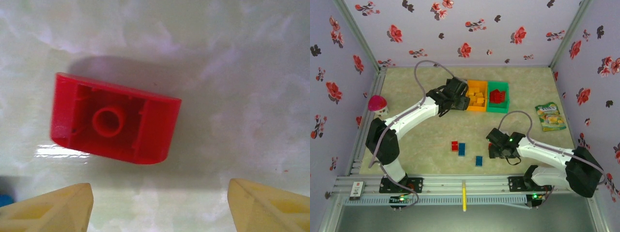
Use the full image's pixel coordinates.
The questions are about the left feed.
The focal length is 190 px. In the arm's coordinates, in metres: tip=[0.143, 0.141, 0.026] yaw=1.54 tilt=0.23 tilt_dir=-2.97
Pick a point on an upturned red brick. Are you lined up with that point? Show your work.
Upturned red brick: pixel (113, 121)
Going straight down, the gripper lands at: (161, 171)
Gap right in the picture ≈ -0.024 m
Gap up in the picture ≈ 0.033 m
Picture right, in the arm's axes = (cos(yaw), sin(yaw)) = (cos(1.54), sin(1.54)) = (0.031, 1.000)
Picture up, in the arm's axes = (-sin(yaw), cos(yaw)) = (-1.000, 0.031)
Move = gap right * picture right + gap up * picture up = -0.024 * (0.031, 1.000) + 0.033 * (-1.000, 0.031) = (-0.034, -0.023) m
Target = tip + move = (0.143, 0.141) + (-0.034, -0.023) = (0.109, 0.118) m
Distance to move = sqrt((-0.034)^2 + (-0.023)^2) = 0.041 m
Lined up (within 0.02 m)? 0.041 >= 0.02, so no
